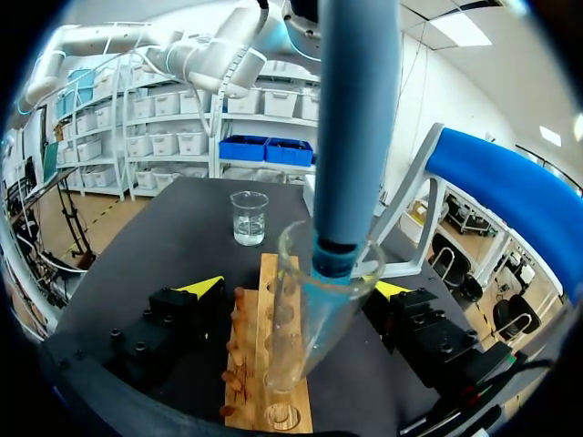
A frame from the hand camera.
how far between the spot at <274, 86> and the spot at <301, 102>
Options: 1.7 feet | 0.9 feet
-> 1.7 feet
depth of the spot at <158, 149>
Options: 7.7 feet | 5.0 feet | 11.7 feet
-> 5.0 feet
How far is the spot at <311, 96> from me, looking through this camera?
Options: 1.6 feet | 2.7 feet | 7.6 feet | 4.5 feet
-> 4.5 feet
Taking depth into account, what's the distance between the spot at <142, 267> and the spot at <268, 94>?
Options: 2.3 feet | 1.1 feet | 4.9 feet
-> 4.9 feet
